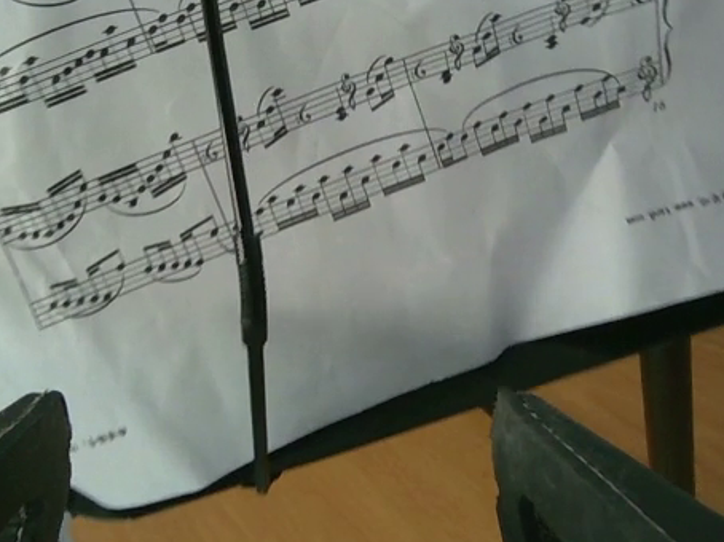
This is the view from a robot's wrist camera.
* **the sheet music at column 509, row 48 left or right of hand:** right
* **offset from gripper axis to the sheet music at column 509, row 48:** 5.1 centimeters right, 4.2 centimeters up
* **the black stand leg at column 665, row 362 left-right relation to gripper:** right
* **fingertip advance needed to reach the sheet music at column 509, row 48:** 7.1 centimeters
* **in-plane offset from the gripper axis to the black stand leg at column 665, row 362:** 16.2 centimeters right, 10.2 centimeters down
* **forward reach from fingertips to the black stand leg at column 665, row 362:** 13.6 centimeters
